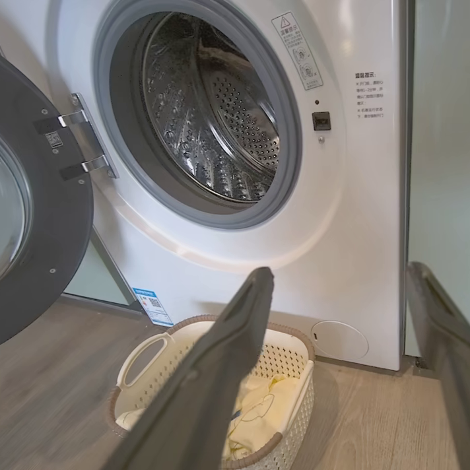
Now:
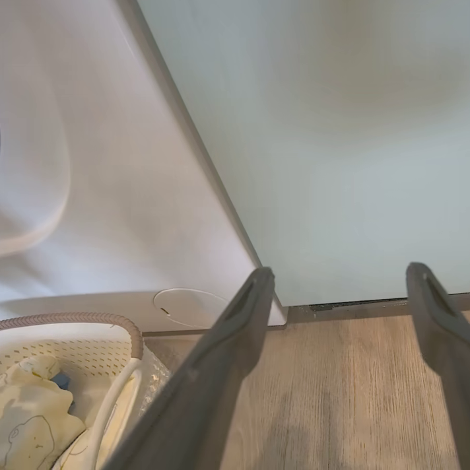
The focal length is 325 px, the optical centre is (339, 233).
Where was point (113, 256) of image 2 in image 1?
[309, 288]
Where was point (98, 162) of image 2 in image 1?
[341, 233]
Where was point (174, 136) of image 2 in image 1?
[394, 229]
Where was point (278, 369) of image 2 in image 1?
[387, 405]
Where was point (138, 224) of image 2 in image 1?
[340, 272]
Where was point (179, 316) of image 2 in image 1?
[323, 342]
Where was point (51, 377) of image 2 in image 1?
hidden
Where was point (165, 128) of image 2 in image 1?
[392, 224]
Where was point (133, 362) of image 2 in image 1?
[311, 362]
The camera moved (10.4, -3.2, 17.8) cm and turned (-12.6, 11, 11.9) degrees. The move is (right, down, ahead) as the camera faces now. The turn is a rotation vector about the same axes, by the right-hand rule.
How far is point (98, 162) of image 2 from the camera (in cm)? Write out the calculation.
Same point in image 1: (341, 233)
Lens distortion: too large to triangulate
Depth by eye ~ 26.0 cm
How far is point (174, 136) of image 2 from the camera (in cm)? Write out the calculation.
Same point in image 1: (394, 229)
Lens distortion: small
Corrected for the turn = (394, 229) rotated by (12.6, -11, -11.9) degrees = (322, 152)
Parallax in x = 322 - 174 = 148 px
Pixels from centre = 322 - 339 = -17 px
Depth = (focal length * move right - pixels from centre * move ahead) / parallax = (325 * 10.4 - (-17) * 17.8) / 148 = (3380 - (-302.6)) / 148 = 3682.6 / 148 = 24.9 cm
